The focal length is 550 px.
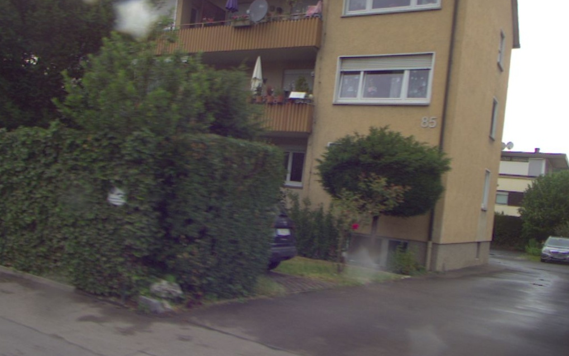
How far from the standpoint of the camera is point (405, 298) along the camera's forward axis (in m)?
9.99

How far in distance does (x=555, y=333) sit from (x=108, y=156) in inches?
269

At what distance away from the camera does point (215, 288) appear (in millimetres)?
7100

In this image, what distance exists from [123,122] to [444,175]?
12082 millimetres

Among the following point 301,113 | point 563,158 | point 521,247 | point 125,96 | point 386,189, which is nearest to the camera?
point 125,96

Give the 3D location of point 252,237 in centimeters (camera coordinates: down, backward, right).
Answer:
(79, -756, -44)

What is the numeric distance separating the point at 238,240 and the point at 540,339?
14.1 feet

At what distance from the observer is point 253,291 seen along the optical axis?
25.7 ft

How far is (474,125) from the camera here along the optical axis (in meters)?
19.1

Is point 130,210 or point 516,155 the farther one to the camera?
point 516,155

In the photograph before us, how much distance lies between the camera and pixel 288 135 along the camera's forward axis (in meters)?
19.7

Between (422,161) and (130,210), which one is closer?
(130,210)

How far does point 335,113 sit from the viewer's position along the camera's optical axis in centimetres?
1824

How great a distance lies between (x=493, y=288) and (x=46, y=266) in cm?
1149

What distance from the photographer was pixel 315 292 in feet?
30.4

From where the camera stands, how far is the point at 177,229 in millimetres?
6446

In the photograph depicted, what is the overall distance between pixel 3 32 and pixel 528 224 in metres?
40.7

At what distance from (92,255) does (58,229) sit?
0.73m

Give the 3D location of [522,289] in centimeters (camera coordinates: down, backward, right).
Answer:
(289, -1514, 637)

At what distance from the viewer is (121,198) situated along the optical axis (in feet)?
20.9

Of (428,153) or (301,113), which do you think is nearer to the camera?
(428,153)

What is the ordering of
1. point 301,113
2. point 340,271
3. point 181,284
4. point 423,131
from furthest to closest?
point 301,113, point 423,131, point 340,271, point 181,284

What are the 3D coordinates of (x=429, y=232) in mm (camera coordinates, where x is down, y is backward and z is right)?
(1543, -16464, 4240)
